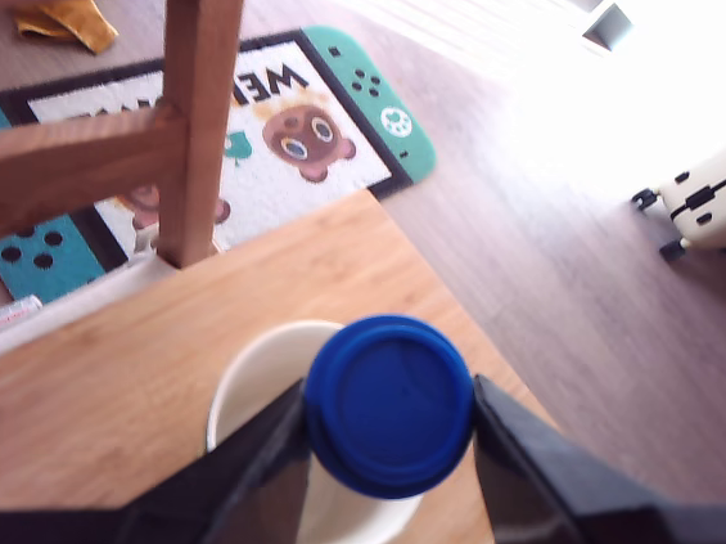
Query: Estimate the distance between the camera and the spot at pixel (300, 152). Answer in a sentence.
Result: The camera is 53 inches from the spot at pixel (300, 152).
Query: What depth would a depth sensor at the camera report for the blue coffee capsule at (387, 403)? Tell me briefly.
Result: 5 inches.
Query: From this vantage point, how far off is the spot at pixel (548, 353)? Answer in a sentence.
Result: It's roughly 57 inches from the lens.
